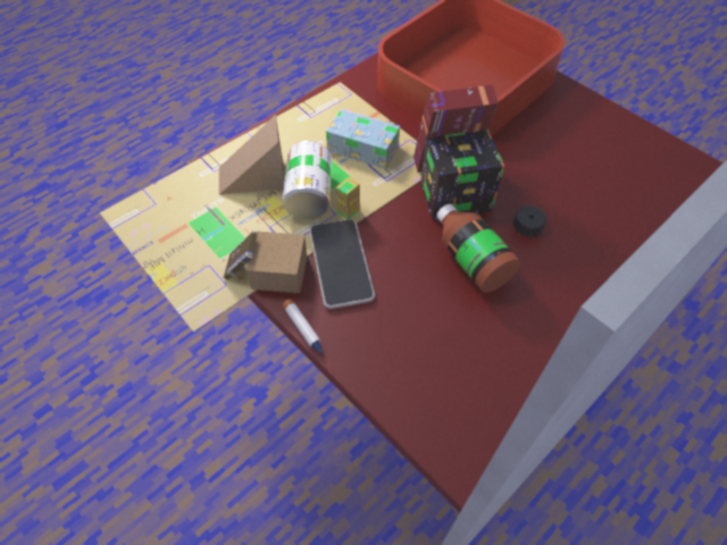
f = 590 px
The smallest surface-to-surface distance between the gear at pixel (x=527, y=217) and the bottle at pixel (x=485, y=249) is 6.1cm.
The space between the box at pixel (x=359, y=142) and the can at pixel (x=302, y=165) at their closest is 4.2cm.
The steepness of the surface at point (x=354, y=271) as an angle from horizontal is 0°.
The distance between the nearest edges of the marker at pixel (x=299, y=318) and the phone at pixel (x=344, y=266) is 3.6cm.
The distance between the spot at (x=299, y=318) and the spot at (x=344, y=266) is 11.4cm.
